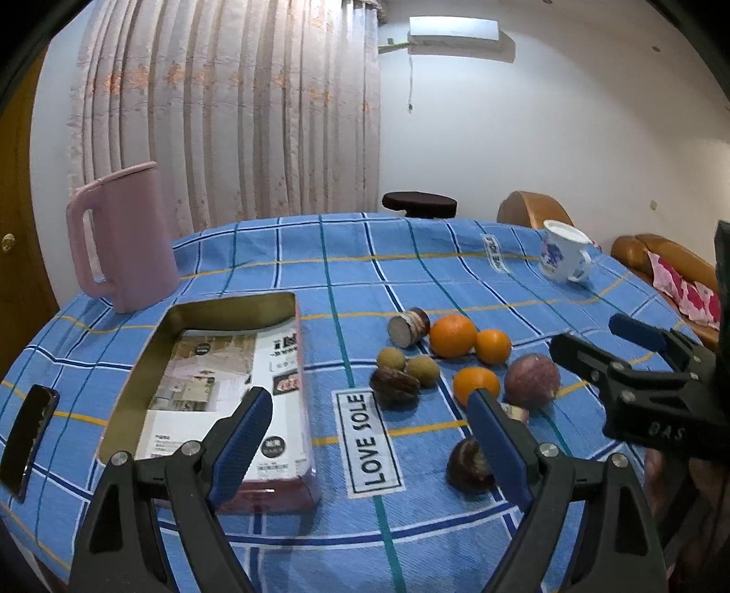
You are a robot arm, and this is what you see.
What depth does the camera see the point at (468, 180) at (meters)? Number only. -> 2.274
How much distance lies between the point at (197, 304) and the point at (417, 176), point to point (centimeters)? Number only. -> 260.2
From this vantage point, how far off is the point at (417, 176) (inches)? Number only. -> 95.1
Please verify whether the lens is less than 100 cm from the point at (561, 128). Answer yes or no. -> No
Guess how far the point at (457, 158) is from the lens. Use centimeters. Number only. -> 220.4
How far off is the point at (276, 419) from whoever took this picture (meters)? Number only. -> 0.197
